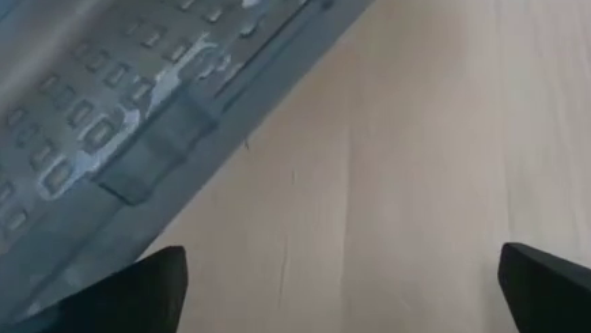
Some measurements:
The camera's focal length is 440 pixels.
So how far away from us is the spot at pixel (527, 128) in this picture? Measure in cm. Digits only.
13.3
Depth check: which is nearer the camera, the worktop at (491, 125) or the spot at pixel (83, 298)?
spot at pixel (83, 298)
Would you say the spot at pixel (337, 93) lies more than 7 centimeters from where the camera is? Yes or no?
Yes
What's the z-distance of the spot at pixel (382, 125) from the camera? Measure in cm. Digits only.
14.4
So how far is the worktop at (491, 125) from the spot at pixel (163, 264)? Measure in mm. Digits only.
104
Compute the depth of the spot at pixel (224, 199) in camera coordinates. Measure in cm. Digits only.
14.7
